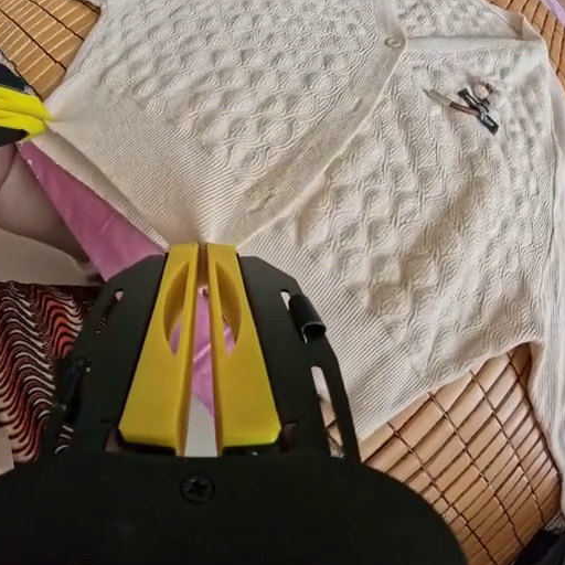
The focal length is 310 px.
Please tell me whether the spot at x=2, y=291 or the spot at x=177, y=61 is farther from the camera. The spot at x=2, y=291.
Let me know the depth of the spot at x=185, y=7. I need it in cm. 24.2 centimetres.
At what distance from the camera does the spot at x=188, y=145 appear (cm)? 23.3 centimetres.
